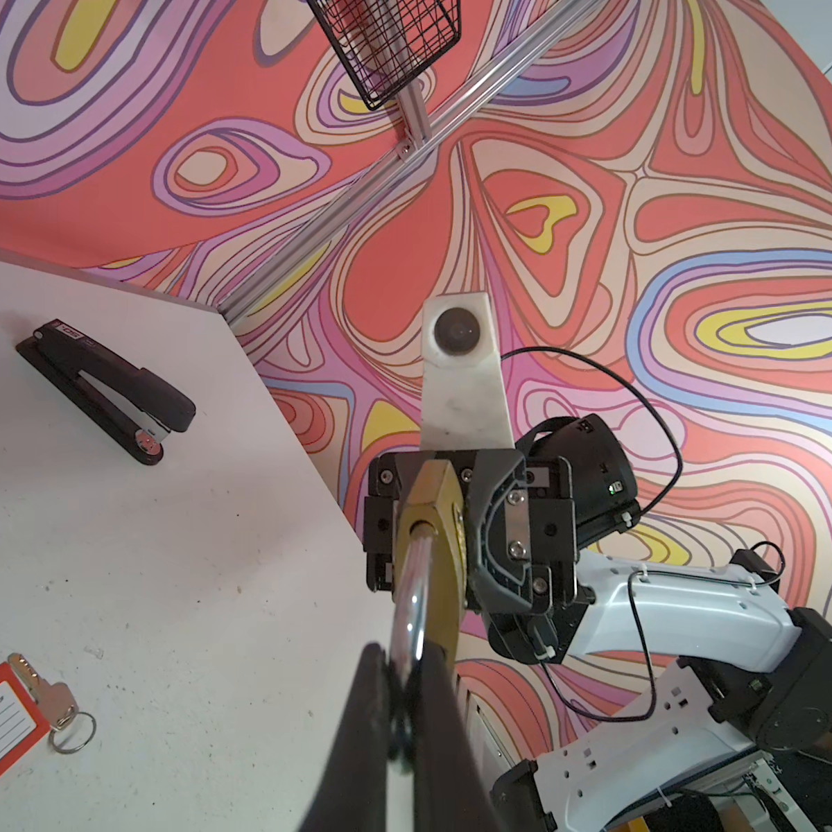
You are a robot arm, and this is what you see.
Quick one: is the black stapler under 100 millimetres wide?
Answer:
Yes.
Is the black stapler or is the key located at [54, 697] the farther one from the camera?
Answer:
The black stapler lies farther out.
